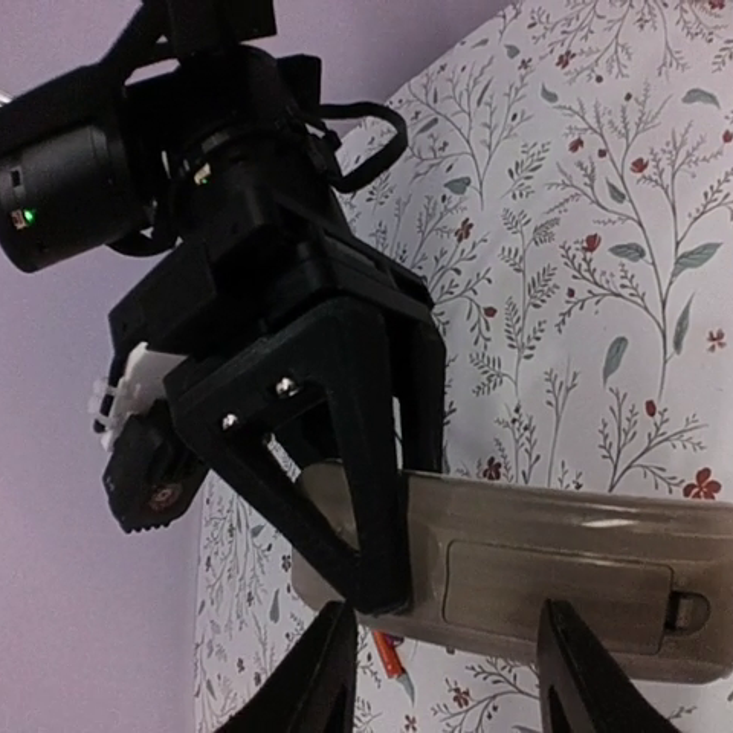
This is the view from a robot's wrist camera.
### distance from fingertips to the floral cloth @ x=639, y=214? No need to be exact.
25 cm

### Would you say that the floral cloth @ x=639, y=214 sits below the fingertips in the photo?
no

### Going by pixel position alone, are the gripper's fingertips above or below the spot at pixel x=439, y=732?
above

